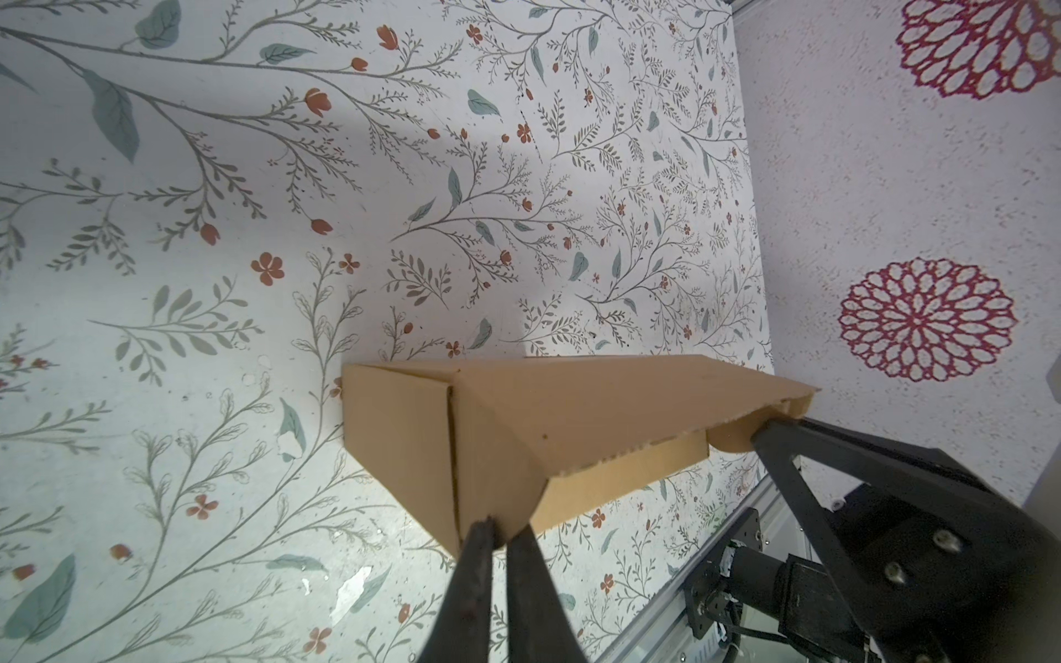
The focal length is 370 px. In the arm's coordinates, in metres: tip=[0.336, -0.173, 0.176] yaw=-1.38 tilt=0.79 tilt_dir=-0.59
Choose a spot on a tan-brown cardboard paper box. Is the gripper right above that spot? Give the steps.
Tan-brown cardboard paper box: at (517, 440)
Going straight down, the gripper lands at: (447, 497)
Offset right in the picture ≈ -0.001 m
Offset up in the picture ≈ 0.025 m
Picture right, in the arm's axes = (cos(yaw), sin(yaw)) = (cos(-1.38), sin(-1.38)) = (0.190, -0.982)
Picture up, in the arm's axes = (-sin(yaw), cos(yaw)) = (0.982, 0.190)
Move = offset right × picture right + offset up × picture up = -0.001 × (0.190, -0.982) + 0.025 × (0.982, 0.190) = (0.024, 0.006) m
Target = tip + move = (0.336, -0.173) + (0.024, 0.006) = (0.360, -0.167) m
Length of the move = √(0.024² + 0.006²) = 0.025 m
Lined up (within 0.02 m)? 0.025 ≥ 0.02, so no
